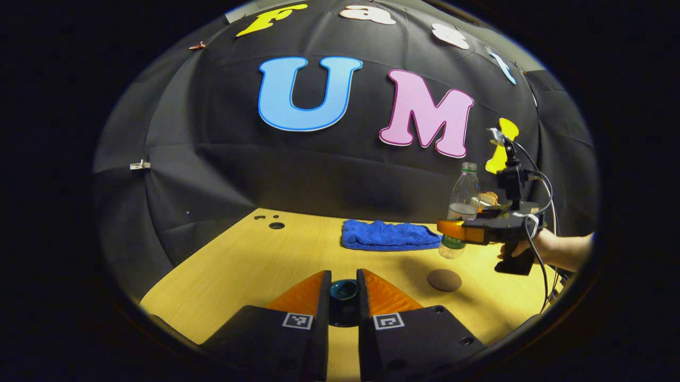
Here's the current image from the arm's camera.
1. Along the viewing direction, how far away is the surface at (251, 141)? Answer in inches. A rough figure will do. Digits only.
19
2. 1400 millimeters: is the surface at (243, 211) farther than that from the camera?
No.
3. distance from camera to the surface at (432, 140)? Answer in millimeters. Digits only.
486
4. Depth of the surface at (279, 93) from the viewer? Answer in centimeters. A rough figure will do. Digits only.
42
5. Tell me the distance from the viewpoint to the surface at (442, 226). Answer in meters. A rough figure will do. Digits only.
0.25
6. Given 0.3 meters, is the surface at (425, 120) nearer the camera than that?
No.
